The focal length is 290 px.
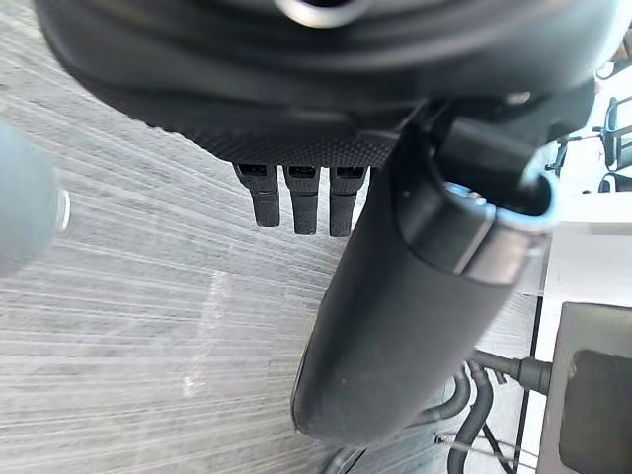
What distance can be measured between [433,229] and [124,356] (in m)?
0.696

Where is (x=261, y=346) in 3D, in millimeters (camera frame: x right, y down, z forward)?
(-182, 250, 777)

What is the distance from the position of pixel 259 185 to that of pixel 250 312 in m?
0.676

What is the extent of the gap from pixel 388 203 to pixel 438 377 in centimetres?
4.0

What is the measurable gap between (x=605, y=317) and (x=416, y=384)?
698 mm

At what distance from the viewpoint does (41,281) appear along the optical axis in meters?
0.481

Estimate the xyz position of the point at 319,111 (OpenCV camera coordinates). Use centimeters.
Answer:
(-0.2, -2.4, 5.0)

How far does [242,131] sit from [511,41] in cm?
4.7

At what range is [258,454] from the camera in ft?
2.588

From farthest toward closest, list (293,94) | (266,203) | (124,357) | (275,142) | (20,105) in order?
(124,357) > (20,105) > (266,203) > (275,142) > (293,94)

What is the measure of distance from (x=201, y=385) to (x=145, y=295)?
0.248 meters

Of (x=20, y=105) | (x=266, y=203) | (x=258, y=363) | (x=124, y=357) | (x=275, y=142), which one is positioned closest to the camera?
(x=275, y=142)

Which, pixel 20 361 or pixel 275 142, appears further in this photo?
pixel 20 361

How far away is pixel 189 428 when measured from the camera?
0.661 m

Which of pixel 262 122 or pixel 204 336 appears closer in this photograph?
pixel 262 122

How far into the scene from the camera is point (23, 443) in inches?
18.40

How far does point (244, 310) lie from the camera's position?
2.424 feet

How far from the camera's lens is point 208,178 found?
658mm

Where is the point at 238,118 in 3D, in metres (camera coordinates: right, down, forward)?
(-0.017, -0.024, 0.053)

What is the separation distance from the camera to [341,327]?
65 millimetres

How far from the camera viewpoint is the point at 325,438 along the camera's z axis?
0.080 metres

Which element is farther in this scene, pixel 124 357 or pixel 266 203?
pixel 124 357

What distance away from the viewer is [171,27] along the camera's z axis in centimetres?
3.9
